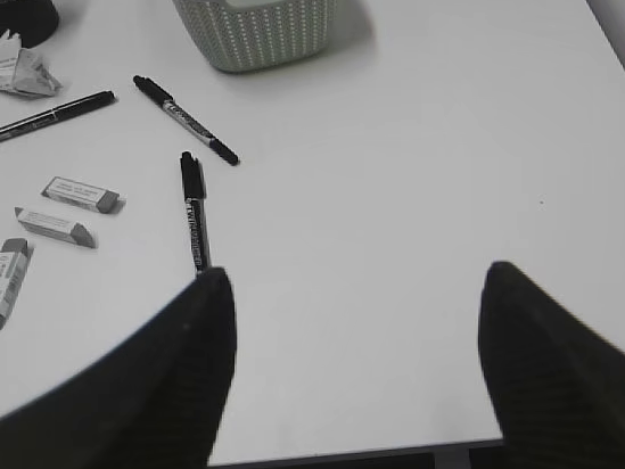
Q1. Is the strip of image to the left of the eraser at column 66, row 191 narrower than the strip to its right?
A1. yes

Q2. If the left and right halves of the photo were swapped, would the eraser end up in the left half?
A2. no

